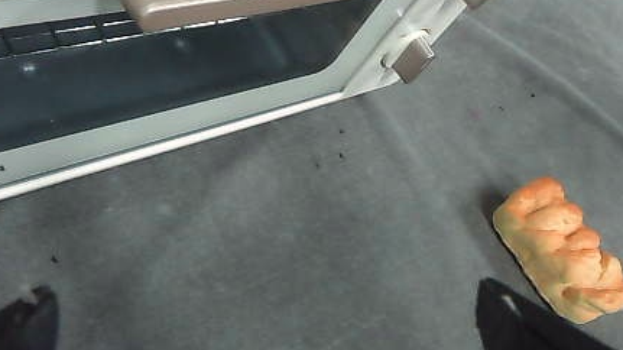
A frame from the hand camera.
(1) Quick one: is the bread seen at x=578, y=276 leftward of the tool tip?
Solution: nope
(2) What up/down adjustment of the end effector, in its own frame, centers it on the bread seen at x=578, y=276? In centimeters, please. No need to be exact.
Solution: Shift 17 centimeters down.
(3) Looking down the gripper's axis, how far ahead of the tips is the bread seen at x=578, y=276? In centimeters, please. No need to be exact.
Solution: Something like 29 centimeters.
